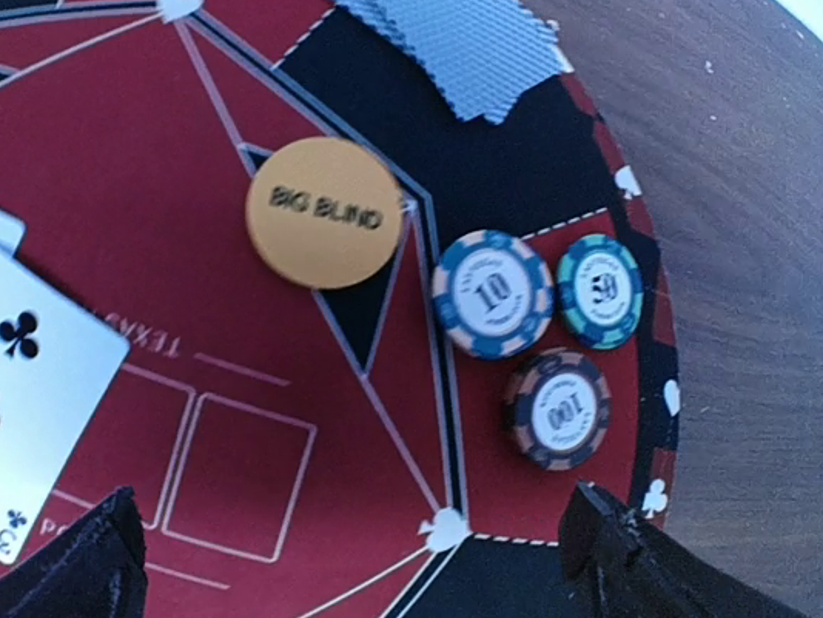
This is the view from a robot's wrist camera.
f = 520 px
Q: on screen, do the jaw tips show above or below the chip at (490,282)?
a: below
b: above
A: a: below
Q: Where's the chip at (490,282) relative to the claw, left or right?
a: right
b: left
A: a: right
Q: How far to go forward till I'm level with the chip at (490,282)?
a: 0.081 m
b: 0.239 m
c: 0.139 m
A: a: 0.081 m
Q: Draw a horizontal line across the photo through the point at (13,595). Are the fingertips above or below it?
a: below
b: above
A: b: above
